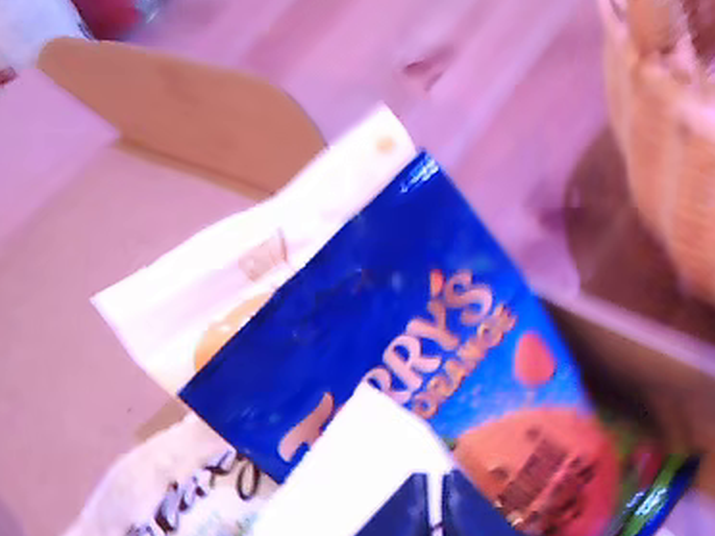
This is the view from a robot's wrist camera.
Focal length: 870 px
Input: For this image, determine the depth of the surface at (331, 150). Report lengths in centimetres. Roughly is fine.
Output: 31 centimetres.
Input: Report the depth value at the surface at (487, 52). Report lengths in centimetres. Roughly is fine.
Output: 50 centimetres.
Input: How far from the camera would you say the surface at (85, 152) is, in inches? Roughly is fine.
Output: 19 inches.
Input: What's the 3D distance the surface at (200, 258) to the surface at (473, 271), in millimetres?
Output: 91 millimetres.
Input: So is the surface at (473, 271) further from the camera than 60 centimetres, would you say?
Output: Nope.
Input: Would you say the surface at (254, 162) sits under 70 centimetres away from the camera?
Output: Yep.
